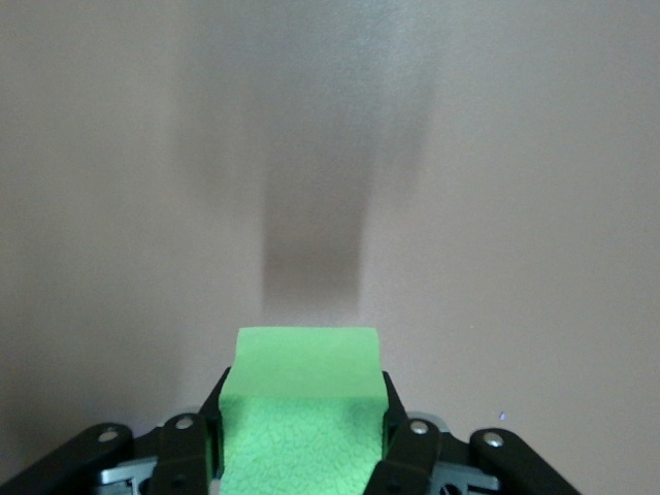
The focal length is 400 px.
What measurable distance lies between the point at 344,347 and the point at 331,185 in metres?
0.117

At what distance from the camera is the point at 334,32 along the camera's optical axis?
228 millimetres

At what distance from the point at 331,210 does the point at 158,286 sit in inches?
4.77

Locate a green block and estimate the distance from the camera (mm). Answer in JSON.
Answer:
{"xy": [301, 407], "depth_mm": 127}

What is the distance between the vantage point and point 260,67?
23.1 cm

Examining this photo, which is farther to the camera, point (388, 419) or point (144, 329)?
point (144, 329)

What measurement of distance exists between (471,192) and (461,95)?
0.058 meters

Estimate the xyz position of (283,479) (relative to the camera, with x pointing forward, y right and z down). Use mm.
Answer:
(126, -16, 72)

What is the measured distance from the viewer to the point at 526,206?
0.251 metres

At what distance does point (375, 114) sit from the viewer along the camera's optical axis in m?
0.238

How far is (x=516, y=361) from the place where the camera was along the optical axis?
0.894 ft

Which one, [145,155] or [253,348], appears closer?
[253,348]

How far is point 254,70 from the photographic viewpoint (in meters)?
0.231

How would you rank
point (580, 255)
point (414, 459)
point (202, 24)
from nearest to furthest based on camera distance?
point (414, 459)
point (202, 24)
point (580, 255)

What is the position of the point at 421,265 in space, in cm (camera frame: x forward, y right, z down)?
(25.7, 5.7, 0.9)

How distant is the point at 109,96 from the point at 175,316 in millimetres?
139

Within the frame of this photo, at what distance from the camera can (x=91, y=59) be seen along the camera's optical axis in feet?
0.748

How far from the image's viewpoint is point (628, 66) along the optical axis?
236mm
